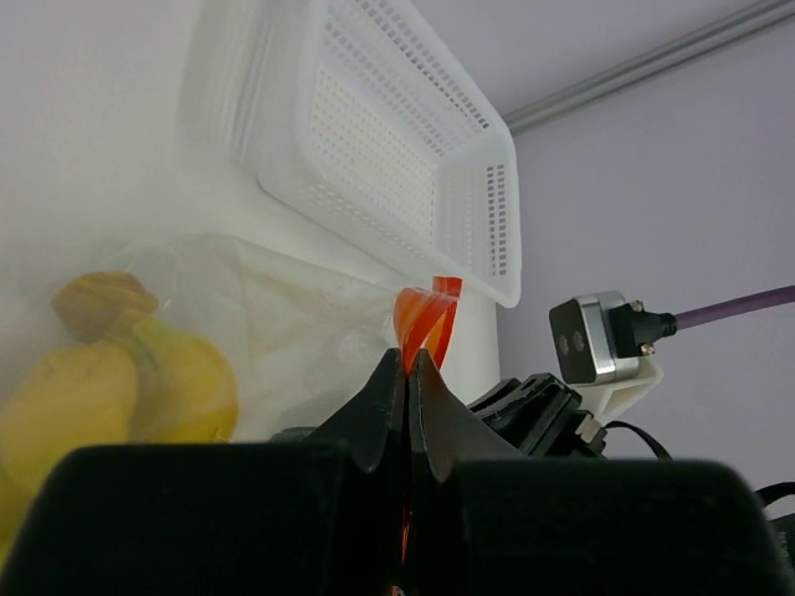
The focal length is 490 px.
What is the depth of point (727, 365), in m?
0.574
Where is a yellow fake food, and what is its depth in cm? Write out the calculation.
Position in the image: (97, 307)
Endpoints: (67, 330), (135, 279)
Apparent size = sqrt((135 - 67)^2 + (330 - 279)^2) = 85 px
True size ≈ 5.1 cm
Distance from the camera = focal length * true size / apparent size = 490 * 5.1 / 85 = 29.4 cm
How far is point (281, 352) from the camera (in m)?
0.401
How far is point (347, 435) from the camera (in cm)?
8.3
